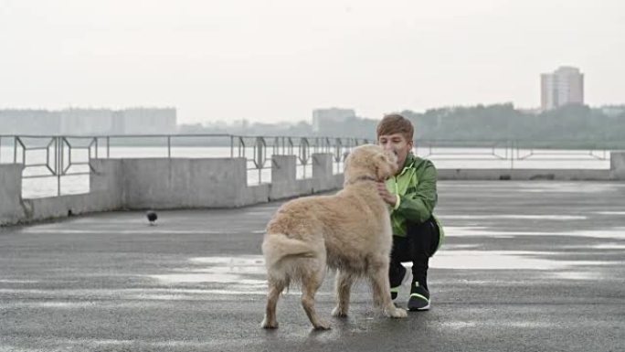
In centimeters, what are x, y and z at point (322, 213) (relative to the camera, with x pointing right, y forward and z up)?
(6, 805, -25)

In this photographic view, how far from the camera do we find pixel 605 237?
1562 centimetres

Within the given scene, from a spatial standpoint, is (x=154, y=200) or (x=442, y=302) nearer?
(x=442, y=302)

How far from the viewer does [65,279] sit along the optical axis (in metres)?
10.9

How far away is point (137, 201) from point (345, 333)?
14.8 meters

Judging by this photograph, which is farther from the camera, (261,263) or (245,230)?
(245,230)

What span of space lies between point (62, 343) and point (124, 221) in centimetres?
1151

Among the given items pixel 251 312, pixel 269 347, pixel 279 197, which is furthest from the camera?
pixel 279 197

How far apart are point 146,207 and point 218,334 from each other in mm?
14664

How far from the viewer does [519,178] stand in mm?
41250

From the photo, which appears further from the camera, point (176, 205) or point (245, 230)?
point (176, 205)

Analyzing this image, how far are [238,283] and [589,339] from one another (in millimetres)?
3791

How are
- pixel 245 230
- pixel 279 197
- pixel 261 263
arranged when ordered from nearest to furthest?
pixel 261 263 < pixel 245 230 < pixel 279 197

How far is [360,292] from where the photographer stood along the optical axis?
988 centimetres

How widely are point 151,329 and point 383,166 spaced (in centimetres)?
195

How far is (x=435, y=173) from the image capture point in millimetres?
9273

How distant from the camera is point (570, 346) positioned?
24.0 feet

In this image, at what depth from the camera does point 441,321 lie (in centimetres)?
830

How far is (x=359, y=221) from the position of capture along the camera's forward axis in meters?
8.23

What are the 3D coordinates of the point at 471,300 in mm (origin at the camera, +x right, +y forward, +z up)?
(1239, 9344, -966)

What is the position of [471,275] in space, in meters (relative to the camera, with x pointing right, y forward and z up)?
(1.46, 11.03, -0.91)

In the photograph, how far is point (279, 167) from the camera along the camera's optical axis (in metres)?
26.9

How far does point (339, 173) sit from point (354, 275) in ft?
90.4
